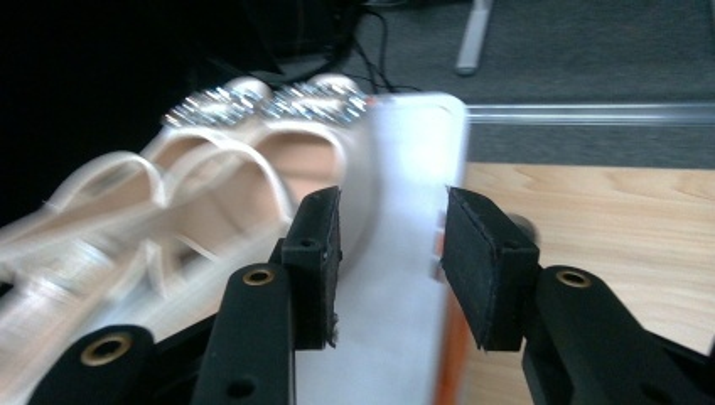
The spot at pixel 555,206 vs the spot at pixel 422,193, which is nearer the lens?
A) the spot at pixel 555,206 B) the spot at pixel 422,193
B

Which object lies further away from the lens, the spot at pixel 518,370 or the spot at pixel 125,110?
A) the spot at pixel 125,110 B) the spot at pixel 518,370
A

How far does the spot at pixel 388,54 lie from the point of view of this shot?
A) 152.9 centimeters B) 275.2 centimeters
A

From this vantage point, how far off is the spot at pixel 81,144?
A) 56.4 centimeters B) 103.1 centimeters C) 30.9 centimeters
B

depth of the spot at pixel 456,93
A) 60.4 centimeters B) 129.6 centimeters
B

